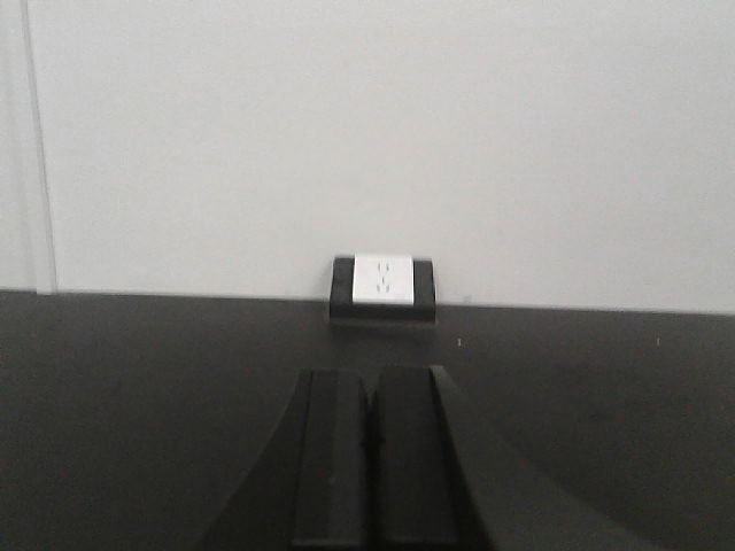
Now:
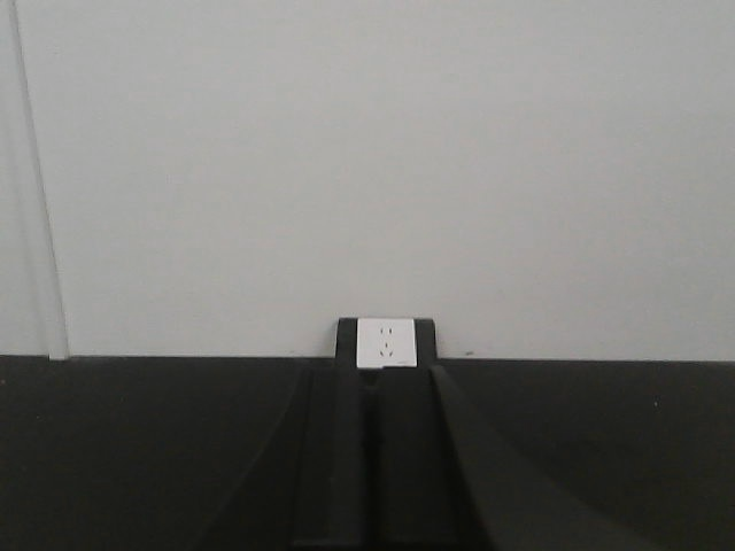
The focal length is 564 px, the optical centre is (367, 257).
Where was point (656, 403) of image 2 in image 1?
[659, 338]
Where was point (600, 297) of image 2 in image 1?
[601, 240]
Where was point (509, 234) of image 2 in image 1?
[510, 172]
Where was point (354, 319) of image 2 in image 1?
[350, 258]
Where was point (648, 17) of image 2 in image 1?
out of view
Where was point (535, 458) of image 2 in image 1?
[535, 376]
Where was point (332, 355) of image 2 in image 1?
[327, 296]
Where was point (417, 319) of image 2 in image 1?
[415, 259]
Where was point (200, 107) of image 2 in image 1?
[201, 31]
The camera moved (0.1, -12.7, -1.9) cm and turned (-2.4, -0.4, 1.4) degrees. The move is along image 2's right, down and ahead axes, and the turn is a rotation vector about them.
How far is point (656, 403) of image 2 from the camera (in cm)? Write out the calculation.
Same point in image 1: (659, 338)
Lens distortion: small
With the camera's turn undone = (659, 338) rotated by (2.4, 0.4, -1.4) degrees = (664, 307)
Parallax in y = 307 - 403 = -96 px
Pixels from centre = 307 - 257 = 50 px
Depth = (focal length * move down - pixels from centre * move ahead) / parallax = (564 * (-12.7) - 50 * (-1.9)) / (-96) = (-7162.8 - (-95)) / (-96) = -7067.8 / (-96) = 73.6 cm
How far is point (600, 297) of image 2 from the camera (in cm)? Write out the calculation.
Same point in image 1: (601, 240)
Lens distortion: small
With the camera's turn undone = (601, 240) rotated by (2.4, 0.4, -1.4) degrees = (605, 210)
Parallax in y = 210 - 297 = -87 px
Pixels from centre = 210 - 257 = -47 px
Depth = (focal length * move down - pixels from centre * move ahead) / parallax = (564 * (-12.7) - (-47) * (-1.9)) / (-87) = (-7162.8 - 89.3) / (-87) = -7252.1 / (-87) = 83.4 cm
